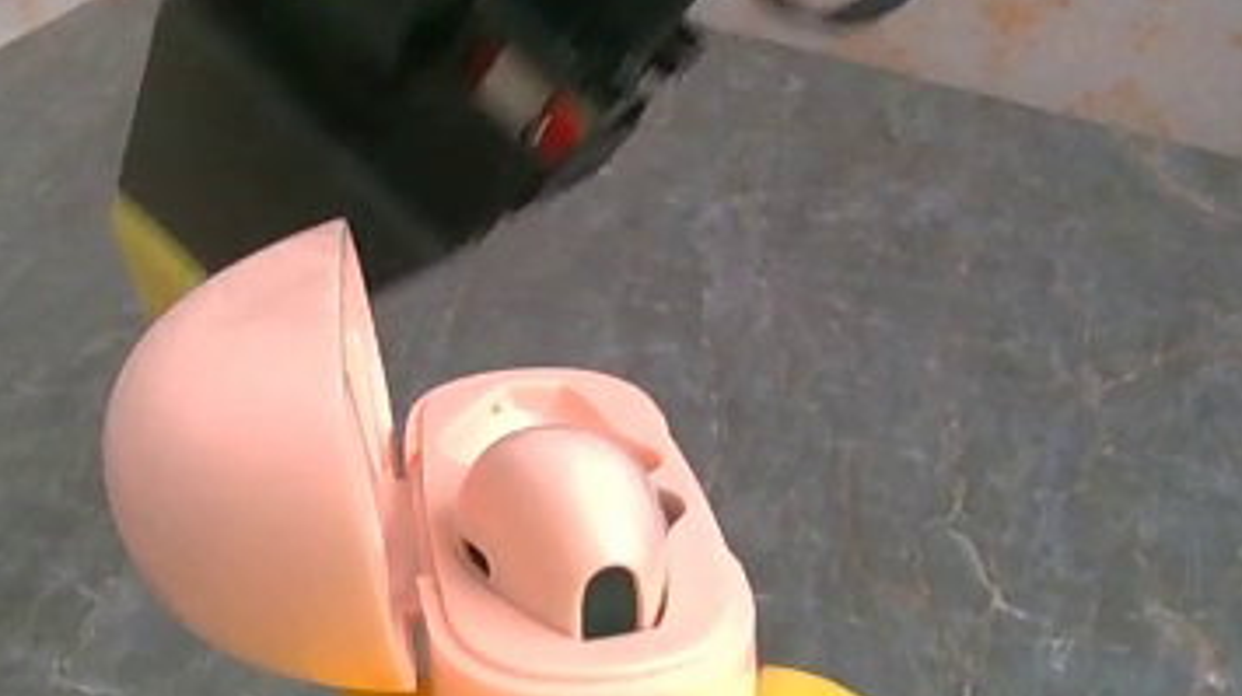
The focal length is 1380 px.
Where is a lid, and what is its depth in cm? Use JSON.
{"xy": [267, 452], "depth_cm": 7.4}
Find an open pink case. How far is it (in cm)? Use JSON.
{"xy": [530, 673], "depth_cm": 7.6}
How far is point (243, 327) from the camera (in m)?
0.08
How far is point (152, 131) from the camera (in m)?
0.21
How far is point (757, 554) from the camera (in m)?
0.45
